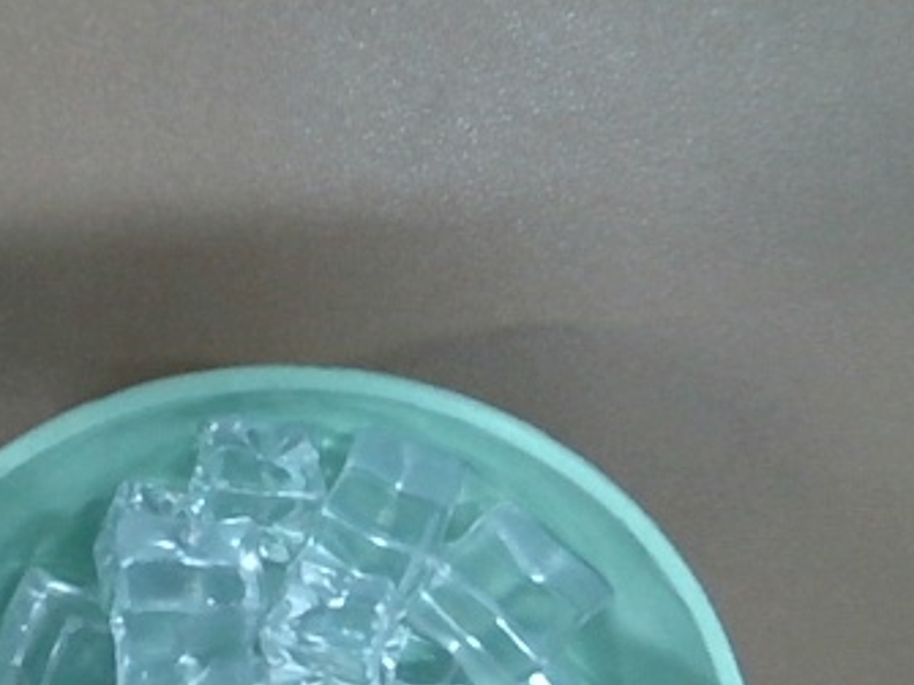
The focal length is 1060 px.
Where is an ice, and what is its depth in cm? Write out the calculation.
Location: (503, 599)
Edge pixels: (447, 547), (561, 653)
Apparent size = √((561 − 447)² + (653 − 547)²) = 156 px
Actual size ≈ 2.6 cm
Depth = focal length × actual size ÷ apparent size = 1060 × 2.6 ÷ 156 = 17.7 cm
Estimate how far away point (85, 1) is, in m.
0.177
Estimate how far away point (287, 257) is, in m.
0.186
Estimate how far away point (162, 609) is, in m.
0.172
